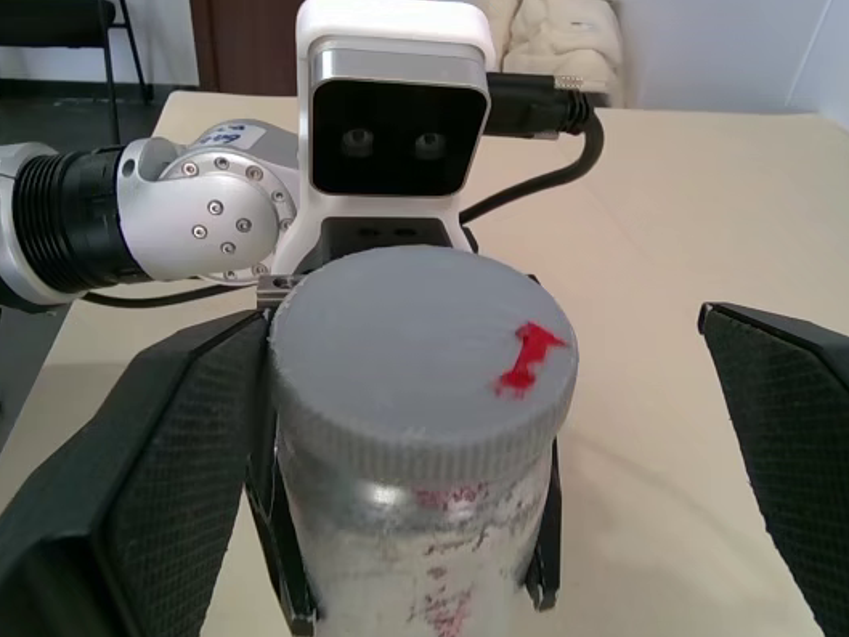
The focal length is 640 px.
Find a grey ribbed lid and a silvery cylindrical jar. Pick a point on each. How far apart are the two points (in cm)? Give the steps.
Grey ribbed lid: pixel (395, 344), depth ≈ 9.1 cm
Silvery cylindrical jar: pixel (424, 361), depth ≈ 8.8 cm
Gap in the image plane ≈ 0.5 cm
Depth gap = 9.1 - 8.8 = 0.3 cm
Total distance = √(gap in the image plane² + depth gap²) = √(0.5² + 0.3²) = 0.6 cm
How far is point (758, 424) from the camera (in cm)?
8.7
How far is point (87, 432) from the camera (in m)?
0.06
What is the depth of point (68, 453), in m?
0.06
